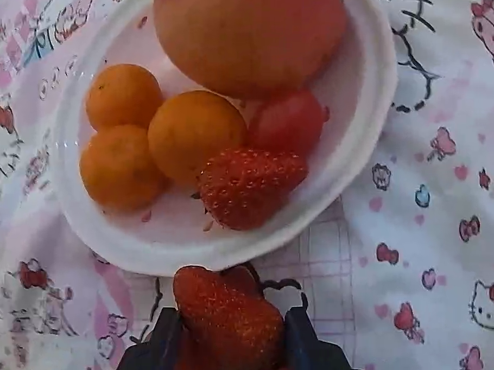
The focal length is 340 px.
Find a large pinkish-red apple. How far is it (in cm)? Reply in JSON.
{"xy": [251, 29], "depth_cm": 10.1}
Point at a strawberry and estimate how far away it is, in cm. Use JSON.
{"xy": [245, 186], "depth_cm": 11.1}
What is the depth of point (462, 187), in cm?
10.0
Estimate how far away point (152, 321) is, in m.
0.166
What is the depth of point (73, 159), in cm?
18.5
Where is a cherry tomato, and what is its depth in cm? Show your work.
Pixel: (287, 125)
Edge pixels: (254, 115), (323, 125)
Apparent size = √((323 − 254)² + (125 − 115)²) = 70 px
Actual size ≈ 2.7 cm
Depth = focal length × actual size ÷ apparent size = 340 × 2.7 ÷ 70 = 13.1 cm
